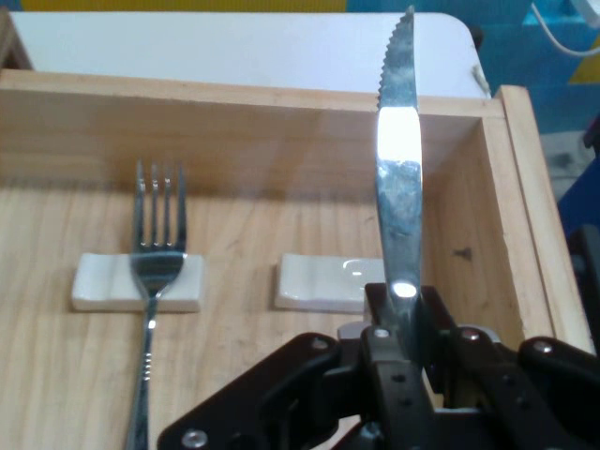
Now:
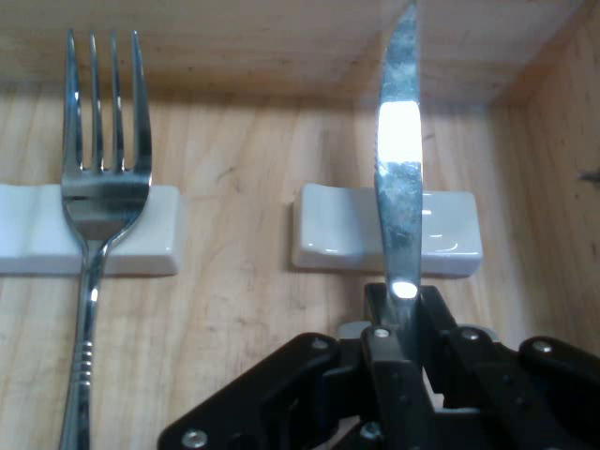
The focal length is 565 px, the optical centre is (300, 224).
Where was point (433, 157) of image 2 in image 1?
[372, 233]
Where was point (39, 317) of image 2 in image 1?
[114, 338]
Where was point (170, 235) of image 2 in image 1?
[197, 287]
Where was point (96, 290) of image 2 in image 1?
[152, 321]
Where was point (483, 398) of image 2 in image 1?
on the gripper
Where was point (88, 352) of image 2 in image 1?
[148, 360]
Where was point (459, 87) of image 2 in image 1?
hidden
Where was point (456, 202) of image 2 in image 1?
[380, 266]
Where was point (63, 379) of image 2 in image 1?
[128, 377]
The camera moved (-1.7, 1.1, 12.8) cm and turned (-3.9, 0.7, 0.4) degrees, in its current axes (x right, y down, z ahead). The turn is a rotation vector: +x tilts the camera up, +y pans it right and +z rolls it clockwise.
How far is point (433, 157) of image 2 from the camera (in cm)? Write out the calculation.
Match in image 1: (372, 233)
Lens distortion: small
Corrected for the turn = (372, 233) rotated by (3.9, -0.7, -0.4) degrees = (365, 194)
Shift in x = 365 − 433 = -68 px
Pixels from centre = 365 − 300 = 65 px
Depth = (focal length × move right − pixels from centre × move ahead) / shift = (565 × (-1.7) − 65 × 12.8) / (-68) = (-960.5 − 832) / (-68) = -1792.5 / (-68) = 26.4 cm
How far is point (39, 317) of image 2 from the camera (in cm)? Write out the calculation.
Match in image 1: (114, 338)
Lens distortion: small
Corrected for the turn = (114, 338) rotated by (3.9, -0.7, -0.4) degrees = (109, 300)
Shift in x = 109 − 39 = 70 px
Pixels from centre = 109 − 300 = -191 px
Depth = (focal length × move right − pixels from centre × move ahead) / shift = (565 × (-1.7) − (-191) × 12.8) / 70 = (-960.5 − (-2444.8)) / 70 = 1484.3 / 70 = 21.2 cm
